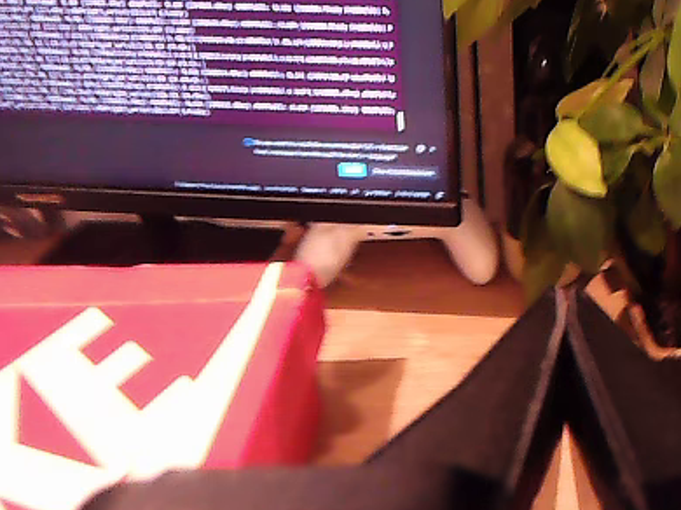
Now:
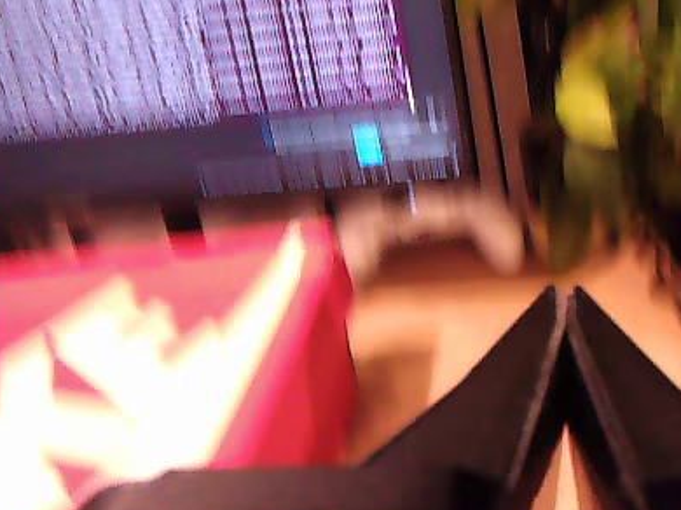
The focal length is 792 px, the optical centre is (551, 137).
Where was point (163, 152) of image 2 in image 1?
[139, 147]
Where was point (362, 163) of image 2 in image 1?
[342, 174]
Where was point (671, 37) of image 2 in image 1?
[673, 100]
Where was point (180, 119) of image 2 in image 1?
[160, 117]
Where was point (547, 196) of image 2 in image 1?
[527, 224]
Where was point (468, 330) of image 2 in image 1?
[437, 341]
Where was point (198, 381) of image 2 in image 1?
[167, 429]
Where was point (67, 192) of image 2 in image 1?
[35, 174]
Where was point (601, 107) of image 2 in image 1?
[593, 156]
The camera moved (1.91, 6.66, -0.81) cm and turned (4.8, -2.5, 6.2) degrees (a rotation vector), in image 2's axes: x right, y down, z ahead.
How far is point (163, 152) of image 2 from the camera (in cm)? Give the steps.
Same point in image 1: (139, 147)
Lens distortion: small
Corrected for the turn = (139, 147) rotated by (-4.8, 2.5, -6.2) degrees = (186, 255)
Shift in y = 255 − 152 = 103 px
Pixels from centre = 255 − 137 = 118 px
Depth = (focal length × move down − pixels from centre × move ahead) ÷ shift = (792 × 6.66 − 118 × (-0.81)) ÷ 103 = (5274.72 − (-95.58)) ÷ 103 = 5370.3 ÷ 103 = 52.1 cm
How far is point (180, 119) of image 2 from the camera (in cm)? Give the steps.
Same point in image 1: (160, 117)
Lens distortion: small
Corrected for the turn = (160, 117) rotated by (-4.8, 2.5, -6.2) degrees = (204, 223)
Shift in y = 223 − 119 = 104 px
Pixels from centre = 223 − 137 = 86 px
Depth = (focal length × move down − pixels from centre × move ahead) ÷ shift = (792 × 6.66 − 86 × (-0.81)) ÷ 104 = (5274.72 − (-69.66)) ÷ 104 = 5344.38 ÷ 104 = 51.4 cm
